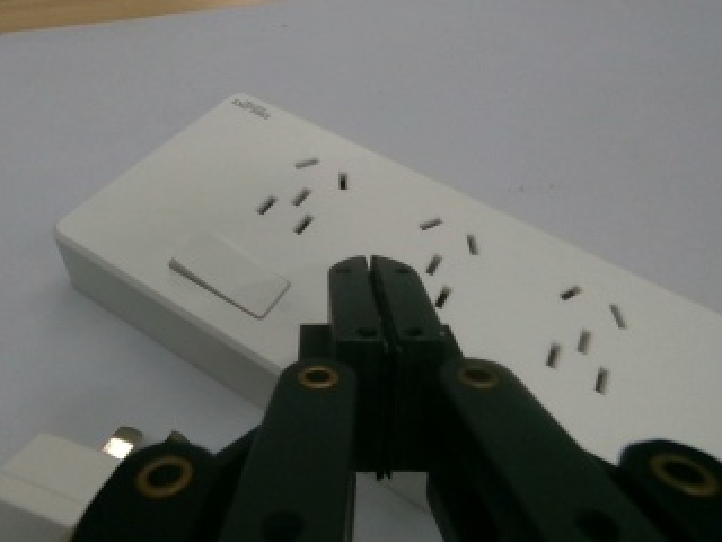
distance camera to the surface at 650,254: 0.198 m
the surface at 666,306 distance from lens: 0.148 m
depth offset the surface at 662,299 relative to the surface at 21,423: 0.034 m
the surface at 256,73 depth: 0.229 m
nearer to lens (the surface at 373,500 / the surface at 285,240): The surface at 373,500
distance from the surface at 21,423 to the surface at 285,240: 0.082 m
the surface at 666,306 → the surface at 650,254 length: 0.058 m
